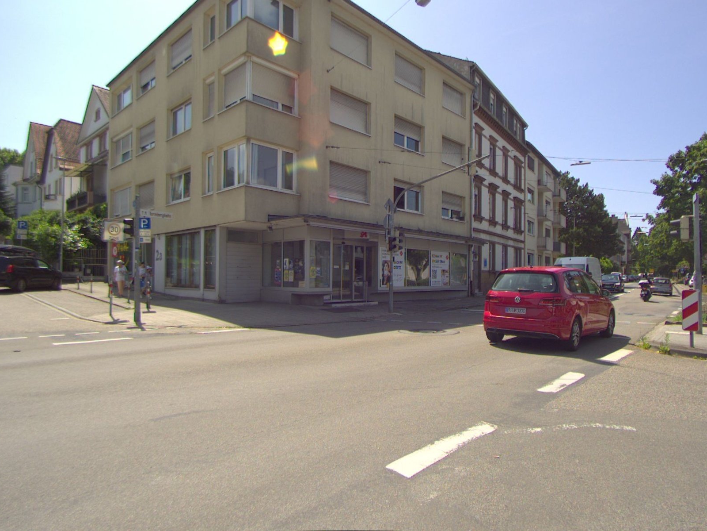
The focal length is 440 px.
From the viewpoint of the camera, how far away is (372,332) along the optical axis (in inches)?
401

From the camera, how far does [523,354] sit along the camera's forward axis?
760 centimetres

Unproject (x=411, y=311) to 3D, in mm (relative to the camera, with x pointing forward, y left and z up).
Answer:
(17016, -2286, -1713)

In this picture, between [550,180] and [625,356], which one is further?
[550,180]

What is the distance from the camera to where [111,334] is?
32.0 feet

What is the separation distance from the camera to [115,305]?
16344 millimetres

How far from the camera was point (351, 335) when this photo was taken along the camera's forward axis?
9.61 metres

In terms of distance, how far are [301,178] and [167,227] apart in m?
7.38

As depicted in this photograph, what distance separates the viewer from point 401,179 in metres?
21.9

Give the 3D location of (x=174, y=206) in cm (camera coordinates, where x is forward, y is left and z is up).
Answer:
(1962, 806, 254)

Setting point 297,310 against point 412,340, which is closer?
point 412,340

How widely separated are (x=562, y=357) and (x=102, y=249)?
3161 centimetres

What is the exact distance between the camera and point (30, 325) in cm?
1097

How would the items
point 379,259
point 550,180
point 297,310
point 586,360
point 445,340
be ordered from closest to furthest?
point 586,360 → point 445,340 → point 297,310 → point 379,259 → point 550,180

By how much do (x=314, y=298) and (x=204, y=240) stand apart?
5225mm

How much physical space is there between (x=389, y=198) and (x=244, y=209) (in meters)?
7.66

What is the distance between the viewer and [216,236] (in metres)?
17.3

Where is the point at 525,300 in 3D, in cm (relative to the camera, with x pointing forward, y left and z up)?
(775, -306, -60)

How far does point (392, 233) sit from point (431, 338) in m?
8.65

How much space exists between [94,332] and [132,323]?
2089mm

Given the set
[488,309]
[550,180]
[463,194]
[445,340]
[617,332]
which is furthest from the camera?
[550,180]

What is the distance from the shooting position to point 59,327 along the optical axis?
35.7 feet

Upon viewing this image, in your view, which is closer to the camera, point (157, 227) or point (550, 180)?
point (157, 227)
